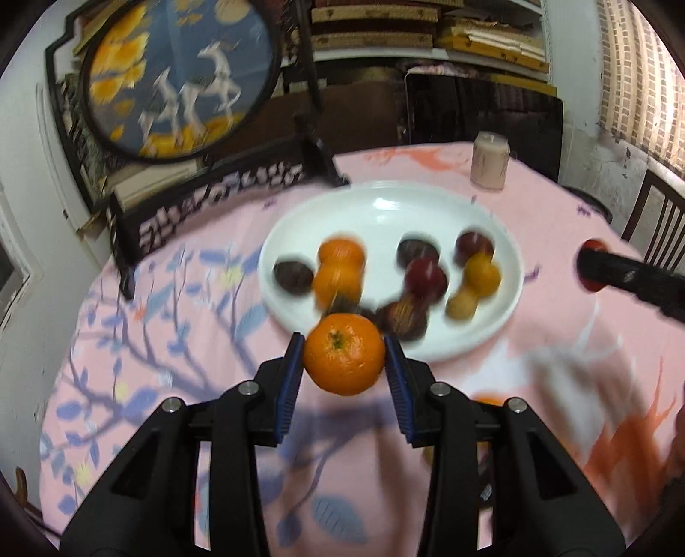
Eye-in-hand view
For the spot at x=240, y=282 and the candle jar seen at x=490, y=160, whose distance to the camera is larger?
A. the spot at x=240, y=282
B. the candle jar seen at x=490, y=160
B
Which one is more distant from the lens: the spot at x=415, y=426 or the spot at x=458, y=189?
A. the spot at x=458, y=189
B. the spot at x=415, y=426
A
What distance is the spot at x=510, y=393 from the camera at?
A. 461 mm
B. 263 mm
C. 150 mm
D. 807 mm
C
